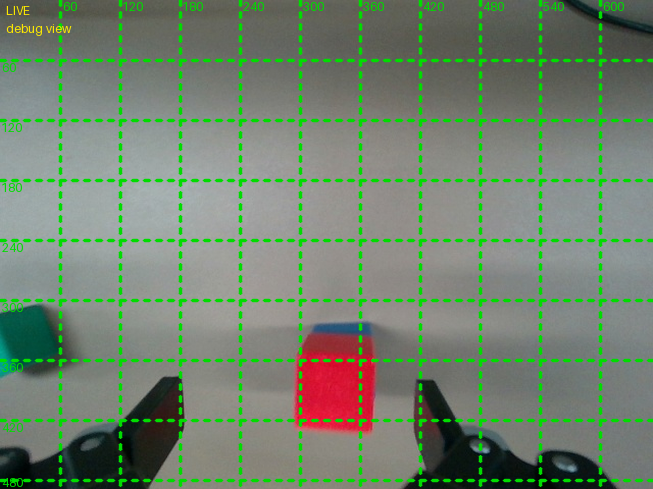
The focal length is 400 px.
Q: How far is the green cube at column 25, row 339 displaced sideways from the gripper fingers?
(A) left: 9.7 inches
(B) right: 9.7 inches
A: (A) left: 9.7 inches
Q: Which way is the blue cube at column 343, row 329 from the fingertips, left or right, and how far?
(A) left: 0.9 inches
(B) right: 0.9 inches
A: (B) right: 0.9 inches
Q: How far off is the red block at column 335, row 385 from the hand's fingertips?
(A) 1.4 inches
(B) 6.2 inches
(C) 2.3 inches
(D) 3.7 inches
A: (D) 3.7 inches
